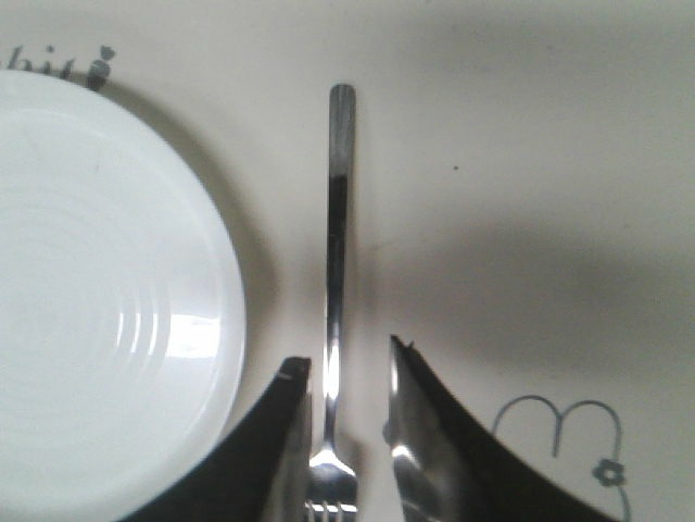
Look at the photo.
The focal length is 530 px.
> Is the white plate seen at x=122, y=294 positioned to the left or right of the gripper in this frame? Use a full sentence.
With respect to the fingers, the white plate is located on the left.
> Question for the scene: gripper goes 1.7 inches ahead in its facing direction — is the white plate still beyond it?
yes
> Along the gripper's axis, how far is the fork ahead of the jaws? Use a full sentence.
In the pointing direction, the distance still to close between the jaws and the fork is 2.2 inches.
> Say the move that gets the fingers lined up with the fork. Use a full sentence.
The horizontal and vertical correction to target the fork is 0.3 inches to the left and 3.3 inches down.
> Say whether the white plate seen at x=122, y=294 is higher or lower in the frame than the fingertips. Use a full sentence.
In the frame, the white plate seen at x=122, y=294 appears higher than the fingertips.
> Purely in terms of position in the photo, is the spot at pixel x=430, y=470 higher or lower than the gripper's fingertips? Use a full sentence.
The spot at pixel x=430, y=470 is lower in the photo.
